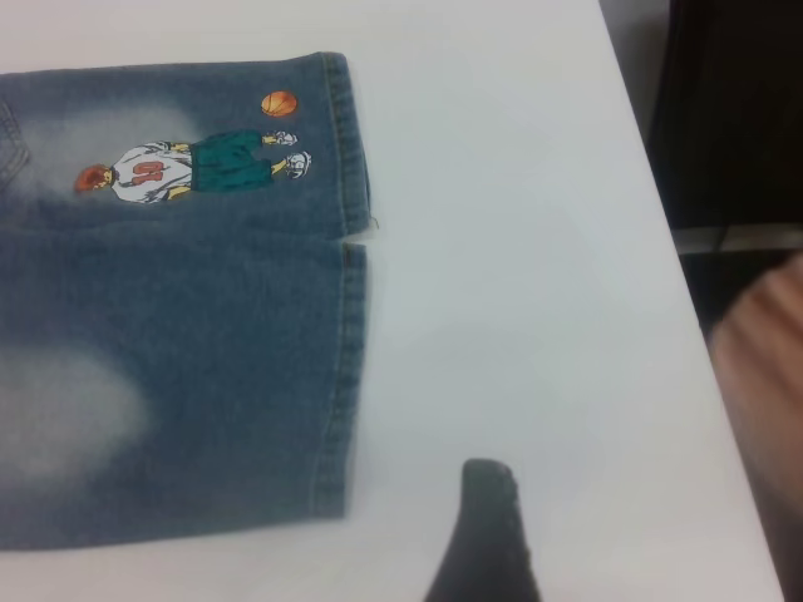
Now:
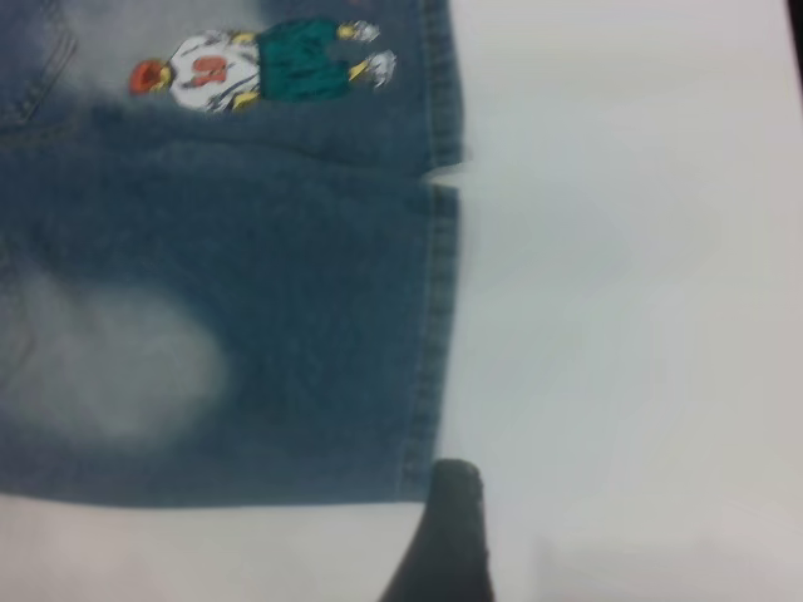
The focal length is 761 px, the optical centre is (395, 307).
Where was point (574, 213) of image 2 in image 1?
[468, 263]
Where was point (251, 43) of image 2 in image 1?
[186, 151]
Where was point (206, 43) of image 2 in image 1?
[146, 152]
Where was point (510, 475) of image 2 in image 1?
[420, 487]
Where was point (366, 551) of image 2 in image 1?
[281, 570]
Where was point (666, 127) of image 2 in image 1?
[542, 195]
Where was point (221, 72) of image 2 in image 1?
[158, 173]
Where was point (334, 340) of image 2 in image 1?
[252, 378]
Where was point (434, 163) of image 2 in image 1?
[345, 229]
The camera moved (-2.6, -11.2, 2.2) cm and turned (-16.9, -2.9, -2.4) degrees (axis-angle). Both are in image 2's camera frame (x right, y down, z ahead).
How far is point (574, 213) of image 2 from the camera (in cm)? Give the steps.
Same point in image 1: (468, 263)
Lens distortion: small
Corrected for the turn = (468, 263) rotated by (16.9, 2.9, 2.4) degrees = (520, 30)
Shift in y = 30 - 213 = -183 px
Pixels from centre = 30 - 307 = -277 px
Depth = (focal length * move down - pixels from centre * move ahead) / shift = (761 * (-11.2) - (-277) * 2.2) / (-183) = (-8523.2 - (-609.4)) / (-183) = -7913.8 / (-183) = 43.2 cm
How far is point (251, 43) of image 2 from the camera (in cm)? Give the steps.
Same point in image 1: (186, 151)
Lens distortion: small
Corrected for the turn = (186, 151) rotated by (16.9, 2.9, 2.4) degrees = (218, -111)
Shift in y = -111 - 43 = -154 px
Pixels from centre = -111 - 307 = -418 px
Depth = (focal length * move down - pixels from centre * move ahead) / shift = (761 * (-11.2) - (-418) * 2.2) / (-154) = (-8523.2 - (-919.6)) / (-154) = -7603.6 / (-154) = 49.4 cm
